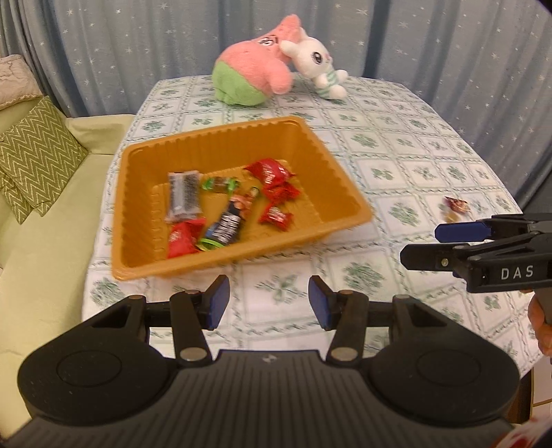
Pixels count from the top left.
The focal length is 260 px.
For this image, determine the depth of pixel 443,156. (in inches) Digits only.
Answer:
18
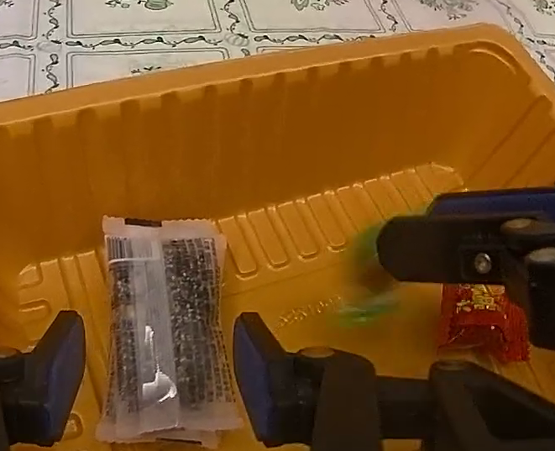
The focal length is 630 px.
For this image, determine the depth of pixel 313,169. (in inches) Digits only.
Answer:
11
